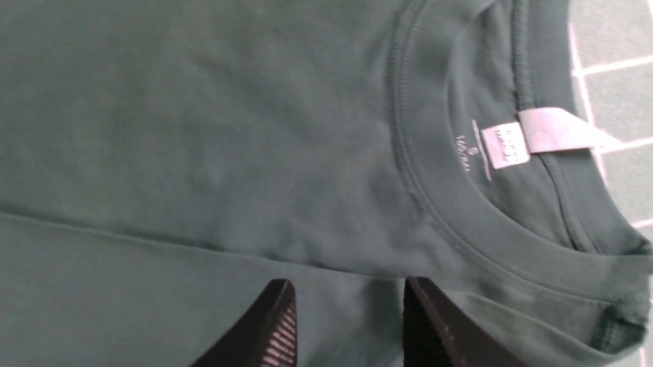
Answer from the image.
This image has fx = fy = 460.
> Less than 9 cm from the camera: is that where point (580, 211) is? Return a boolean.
false
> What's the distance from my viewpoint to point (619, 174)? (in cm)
around 23.9 cm
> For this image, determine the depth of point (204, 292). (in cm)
around 21.4 cm
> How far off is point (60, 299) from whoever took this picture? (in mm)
around 206 mm
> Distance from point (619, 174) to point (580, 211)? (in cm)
around 3.1 cm
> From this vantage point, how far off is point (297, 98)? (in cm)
around 21.7 cm
